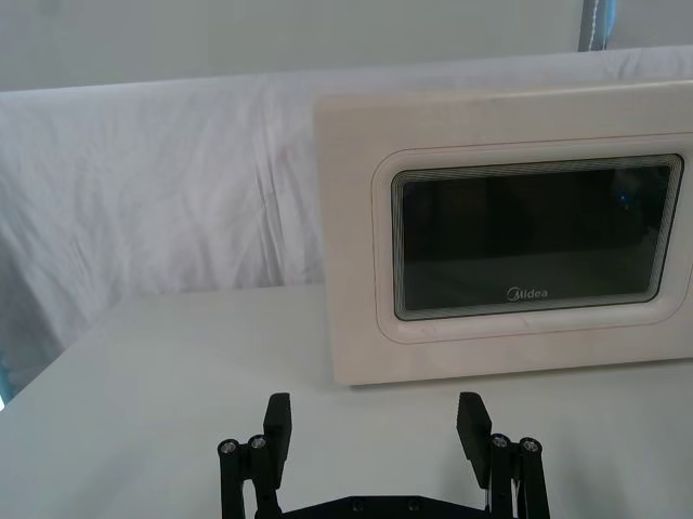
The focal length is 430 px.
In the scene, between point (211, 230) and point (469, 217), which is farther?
point (211, 230)

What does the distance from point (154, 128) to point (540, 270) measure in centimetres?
56.2

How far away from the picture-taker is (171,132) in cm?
63.1

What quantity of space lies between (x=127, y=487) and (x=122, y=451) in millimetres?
42

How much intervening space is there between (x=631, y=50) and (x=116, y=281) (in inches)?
34.73

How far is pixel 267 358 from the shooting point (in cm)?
46.3

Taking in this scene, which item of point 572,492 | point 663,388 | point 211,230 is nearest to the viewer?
point 572,492

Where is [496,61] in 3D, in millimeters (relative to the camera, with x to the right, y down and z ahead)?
(219, -298, 635)

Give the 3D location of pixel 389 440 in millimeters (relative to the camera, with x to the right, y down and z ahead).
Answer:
(31, 142, 337)

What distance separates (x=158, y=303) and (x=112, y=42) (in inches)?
21.70

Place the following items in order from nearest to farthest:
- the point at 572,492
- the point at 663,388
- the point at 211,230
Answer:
the point at 572,492, the point at 663,388, the point at 211,230

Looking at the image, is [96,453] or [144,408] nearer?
[96,453]

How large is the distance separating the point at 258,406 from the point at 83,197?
1.568 feet

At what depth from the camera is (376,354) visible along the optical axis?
36.6cm

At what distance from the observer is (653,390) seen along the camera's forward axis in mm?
364

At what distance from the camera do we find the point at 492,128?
30.5 centimetres

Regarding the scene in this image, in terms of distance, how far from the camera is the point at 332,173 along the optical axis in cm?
30.8

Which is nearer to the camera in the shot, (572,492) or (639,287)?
(572,492)

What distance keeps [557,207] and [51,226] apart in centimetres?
71.3

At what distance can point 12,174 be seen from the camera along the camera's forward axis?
0.642m

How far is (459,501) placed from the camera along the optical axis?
0.932 ft

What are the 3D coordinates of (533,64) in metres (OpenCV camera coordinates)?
(0.273, -0.293, 0.633)

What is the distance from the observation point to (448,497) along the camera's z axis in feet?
0.944
